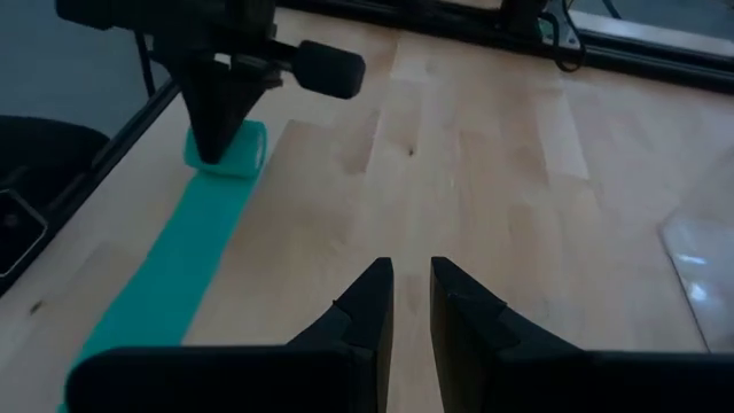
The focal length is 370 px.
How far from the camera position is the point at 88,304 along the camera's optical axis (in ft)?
0.77

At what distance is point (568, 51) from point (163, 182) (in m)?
0.51

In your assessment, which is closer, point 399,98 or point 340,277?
point 340,277

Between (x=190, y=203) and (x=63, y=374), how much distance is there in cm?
13.3

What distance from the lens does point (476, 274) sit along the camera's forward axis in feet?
0.93

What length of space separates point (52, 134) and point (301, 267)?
26.1cm

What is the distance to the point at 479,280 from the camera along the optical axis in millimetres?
280

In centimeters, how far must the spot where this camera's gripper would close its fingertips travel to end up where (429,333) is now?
15.7

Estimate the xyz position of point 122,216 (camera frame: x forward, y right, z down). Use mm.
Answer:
(279, -187, 5)

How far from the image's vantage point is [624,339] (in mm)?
263

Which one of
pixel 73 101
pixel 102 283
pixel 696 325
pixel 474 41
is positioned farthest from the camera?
pixel 73 101

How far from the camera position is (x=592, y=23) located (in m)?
0.58

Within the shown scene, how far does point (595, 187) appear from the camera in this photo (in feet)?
1.18

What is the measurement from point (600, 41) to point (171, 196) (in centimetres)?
58.8

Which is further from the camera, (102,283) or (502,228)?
(502,228)

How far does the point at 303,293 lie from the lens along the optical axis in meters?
0.26

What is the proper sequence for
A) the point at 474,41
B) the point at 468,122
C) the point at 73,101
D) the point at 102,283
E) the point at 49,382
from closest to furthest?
the point at 49,382 < the point at 102,283 < the point at 468,122 < the point at 474,41 < the point at 73,101

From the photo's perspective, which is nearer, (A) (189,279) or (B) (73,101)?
(A) (189,279)

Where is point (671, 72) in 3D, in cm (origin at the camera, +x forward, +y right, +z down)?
(50.3, 41.1, -18.6)

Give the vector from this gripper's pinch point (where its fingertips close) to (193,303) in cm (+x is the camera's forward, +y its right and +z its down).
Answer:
(13.5, -12.7, 4.3)

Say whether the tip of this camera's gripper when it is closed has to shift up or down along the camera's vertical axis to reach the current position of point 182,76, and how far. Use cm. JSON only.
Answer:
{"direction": "up", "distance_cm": 10.6}

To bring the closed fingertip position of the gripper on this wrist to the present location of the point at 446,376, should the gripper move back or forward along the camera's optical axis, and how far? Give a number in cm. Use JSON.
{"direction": "back", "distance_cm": 2.6}

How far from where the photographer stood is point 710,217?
32.7 cm

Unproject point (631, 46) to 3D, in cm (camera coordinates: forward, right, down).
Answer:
(53.1, 37.6, -23.4)

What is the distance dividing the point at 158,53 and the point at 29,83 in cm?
178.8

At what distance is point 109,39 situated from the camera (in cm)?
173.1

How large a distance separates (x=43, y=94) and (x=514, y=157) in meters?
1.83
